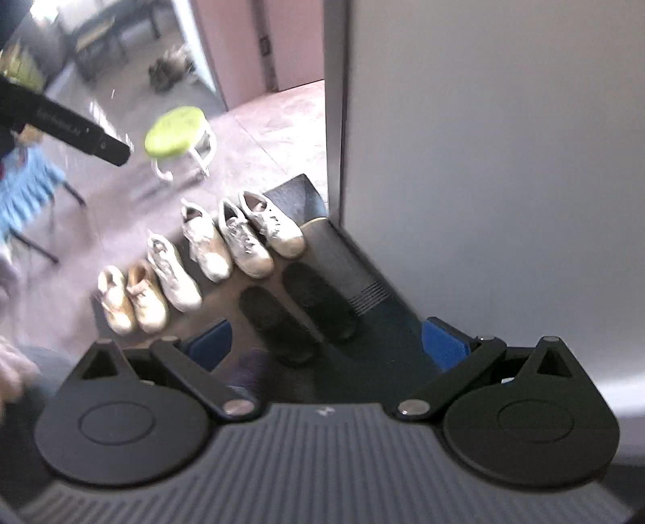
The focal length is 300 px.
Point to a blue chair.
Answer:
(28, 190)

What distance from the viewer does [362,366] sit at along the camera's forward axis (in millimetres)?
802

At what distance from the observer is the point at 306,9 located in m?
0.942

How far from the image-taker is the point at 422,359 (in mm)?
800

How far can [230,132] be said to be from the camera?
1209 millimetres

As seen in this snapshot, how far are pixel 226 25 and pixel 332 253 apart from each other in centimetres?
100.9

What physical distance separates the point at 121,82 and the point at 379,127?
2161 millimetres

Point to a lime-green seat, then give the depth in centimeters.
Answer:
(177, 129), 96.1 centimeters

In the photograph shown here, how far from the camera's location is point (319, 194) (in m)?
1.043

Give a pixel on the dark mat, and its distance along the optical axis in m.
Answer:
[347, 262], 0.918 m

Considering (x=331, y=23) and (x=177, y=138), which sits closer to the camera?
(x=331, y=23)

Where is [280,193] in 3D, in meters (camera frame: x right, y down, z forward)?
(-0.168, -0.223, 1.027)

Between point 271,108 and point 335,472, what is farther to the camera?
point 271,108

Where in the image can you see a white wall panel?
[484,161]

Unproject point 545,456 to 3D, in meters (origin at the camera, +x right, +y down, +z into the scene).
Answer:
(0.042, 0.038, 0.037)

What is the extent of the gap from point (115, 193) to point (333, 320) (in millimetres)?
1132

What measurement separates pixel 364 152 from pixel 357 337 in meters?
0.513

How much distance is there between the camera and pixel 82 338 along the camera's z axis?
2.783 feet

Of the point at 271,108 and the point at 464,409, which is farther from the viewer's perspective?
the point at 271,108

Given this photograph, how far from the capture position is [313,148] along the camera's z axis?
1.141 m

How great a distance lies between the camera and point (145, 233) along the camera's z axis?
39.85 inches
